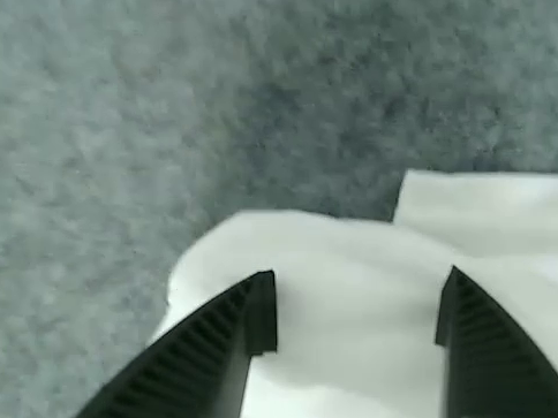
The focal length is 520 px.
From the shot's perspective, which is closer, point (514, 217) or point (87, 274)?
point (514, 217)

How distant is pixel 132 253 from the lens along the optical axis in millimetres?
170

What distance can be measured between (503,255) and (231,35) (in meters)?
0.101

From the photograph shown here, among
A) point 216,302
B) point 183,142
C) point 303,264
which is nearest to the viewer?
point 216,302

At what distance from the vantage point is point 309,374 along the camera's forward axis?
0.144 metres

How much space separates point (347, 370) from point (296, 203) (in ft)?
0.166

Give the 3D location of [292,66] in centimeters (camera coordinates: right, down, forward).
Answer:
(0.4, -4.3, 15.5)

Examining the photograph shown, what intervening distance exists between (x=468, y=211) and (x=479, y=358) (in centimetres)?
5.3

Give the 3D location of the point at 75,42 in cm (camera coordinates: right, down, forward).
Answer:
(-6.4, -5.2, 16.6)

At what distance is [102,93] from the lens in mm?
167

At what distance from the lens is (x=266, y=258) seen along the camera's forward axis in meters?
0.142

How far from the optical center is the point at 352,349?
14.3cm

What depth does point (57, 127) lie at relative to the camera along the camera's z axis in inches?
6.71

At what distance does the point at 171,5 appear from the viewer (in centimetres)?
16.0

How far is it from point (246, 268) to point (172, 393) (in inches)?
2.08

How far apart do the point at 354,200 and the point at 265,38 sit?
0.056 meters

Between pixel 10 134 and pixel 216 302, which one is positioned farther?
pixel 10 134

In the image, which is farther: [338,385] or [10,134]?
[10,134]

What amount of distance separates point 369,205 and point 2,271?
0.123m

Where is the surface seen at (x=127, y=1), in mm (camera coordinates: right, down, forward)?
(-47, -64, 162)

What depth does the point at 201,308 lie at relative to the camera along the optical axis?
117 mm

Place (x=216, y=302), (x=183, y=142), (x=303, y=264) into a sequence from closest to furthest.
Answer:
1. (x=216, y=302)
2. (x=303, y=264)
3. (x=183, y=142)

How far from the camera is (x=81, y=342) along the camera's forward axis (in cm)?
17.7
